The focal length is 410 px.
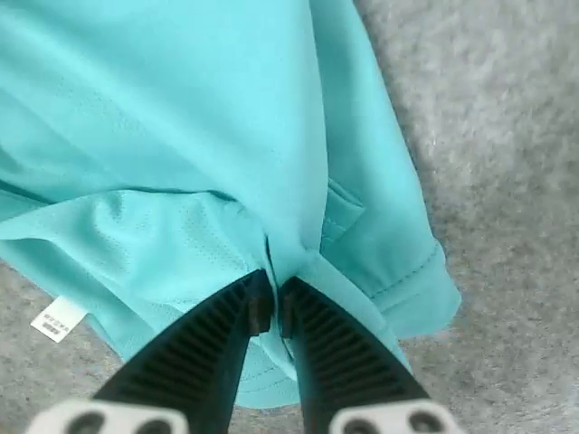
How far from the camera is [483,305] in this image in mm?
181

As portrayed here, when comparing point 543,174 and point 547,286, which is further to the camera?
point 547,286

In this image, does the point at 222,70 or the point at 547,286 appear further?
the point at 547,286

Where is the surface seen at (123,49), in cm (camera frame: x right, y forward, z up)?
(-5.7, 13.4, 5.5)

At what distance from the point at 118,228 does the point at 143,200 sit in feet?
0.047

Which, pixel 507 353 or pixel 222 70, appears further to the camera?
pixel 507 353

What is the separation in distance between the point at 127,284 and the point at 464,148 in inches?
5.42

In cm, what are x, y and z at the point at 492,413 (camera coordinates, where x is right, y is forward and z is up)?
(9.9, 20.9, -10.0)

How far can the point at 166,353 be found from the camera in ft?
0.297

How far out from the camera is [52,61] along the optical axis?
0.137 m

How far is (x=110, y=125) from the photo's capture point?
0.145m

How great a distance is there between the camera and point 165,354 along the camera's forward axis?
0.296 feet

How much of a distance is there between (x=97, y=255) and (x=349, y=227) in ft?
0.317

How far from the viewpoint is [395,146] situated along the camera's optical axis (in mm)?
140

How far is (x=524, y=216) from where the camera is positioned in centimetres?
16.2

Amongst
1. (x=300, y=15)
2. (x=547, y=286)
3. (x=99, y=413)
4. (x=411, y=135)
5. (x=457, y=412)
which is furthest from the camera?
(x=457, y=412)

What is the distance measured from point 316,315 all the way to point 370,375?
25mm

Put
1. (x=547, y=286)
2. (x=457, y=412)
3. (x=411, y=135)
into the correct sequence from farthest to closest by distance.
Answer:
(x=457, y=412), (x=547, y=286), (x=411, y=135)

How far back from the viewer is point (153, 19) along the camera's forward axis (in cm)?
13.0

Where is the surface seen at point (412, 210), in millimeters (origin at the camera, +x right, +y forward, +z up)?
(41, 147, 3)

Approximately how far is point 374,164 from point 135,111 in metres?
0.084

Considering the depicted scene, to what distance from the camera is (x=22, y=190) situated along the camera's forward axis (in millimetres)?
156

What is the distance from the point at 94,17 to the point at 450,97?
12.1 cm
